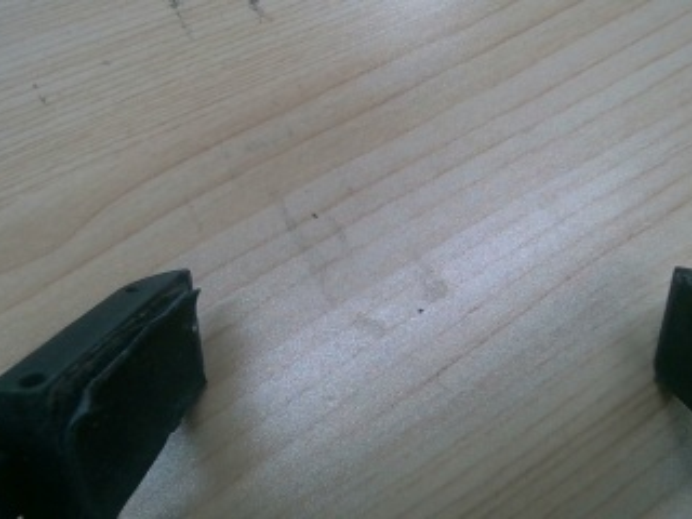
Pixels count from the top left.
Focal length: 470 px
Please report the distance between the lens and the surface at (18, 299). Use a full sentence.
The estimated depth of the surface at (18, 299) from the camera is 110 mm.

The surface at (660, 35) nearer to the lens than the surface at (117, 457)? True or false?
False.

What is the depth value of the surface at (574, 331)? Use a full sentence.
The range from the camera to the surface at (574, 331) is 97 mm.

the depth at the surface at (189, 360)? Use a full sentence.
From the lens, the surface at (189, 360) is about 83 mm away.

Let me check the distance from the surface at (117, 457) to the surface at (574, 331). Use a full sentence.
The segment joining the surface at (117, 457) and the surface at (574, 331) has a length of 87 mm.

Could you check if the surface at (608, 65) is closer to the camera than 230 mm? True or false?
True.

If I'm looking through this camera, how far away is the surface at (65, 206)? Tell me briefly.
The surface at (65, 206) is at a depth of 118 mm.

